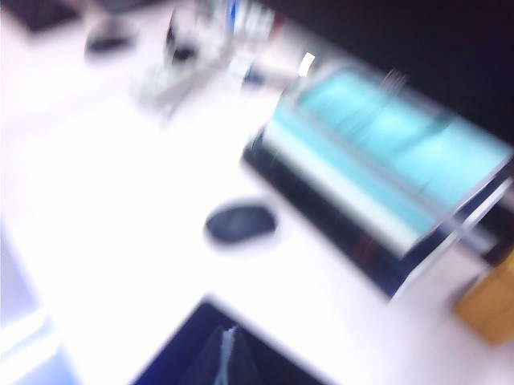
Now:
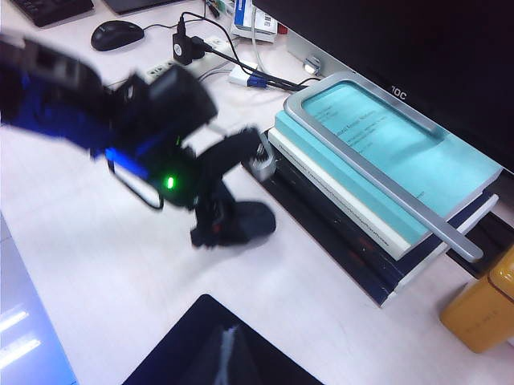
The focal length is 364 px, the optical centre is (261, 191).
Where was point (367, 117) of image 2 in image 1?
[369, 104]
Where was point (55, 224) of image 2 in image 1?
[55, 230]
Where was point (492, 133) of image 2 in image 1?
[501, 114]
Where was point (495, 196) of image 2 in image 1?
[509, 180]
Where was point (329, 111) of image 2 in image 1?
[329, 100]
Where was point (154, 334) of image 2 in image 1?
[157, 339]
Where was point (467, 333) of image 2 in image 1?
[482, 326]
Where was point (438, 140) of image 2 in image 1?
[445, 124]
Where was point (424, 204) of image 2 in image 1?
[431, 192]
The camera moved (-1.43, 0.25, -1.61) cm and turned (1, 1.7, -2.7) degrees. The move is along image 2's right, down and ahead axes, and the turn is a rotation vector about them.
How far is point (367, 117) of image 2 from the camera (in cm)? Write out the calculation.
In image 1: (369, 104)
Lens distortion: small
Corrected for the turn = (369, 104) rotated by (-1, -1.7, 2.7) degrees = (361, 116)
Disparity in x = 361 − 367 = -6 px, too small to triangulate
Estimated depth ≈ 51.9 cm
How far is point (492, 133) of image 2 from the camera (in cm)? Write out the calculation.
In image 1: (501, 114)
Lens distortion: small
Corrected for the turn = (501, 114) rotated by (-1, -1.7, 2.7) degrees = (488, 133)
Disparity in x = 488 − 492 = -4 px, too small to triangulate
Estimated depth ≈ 35.1 cm
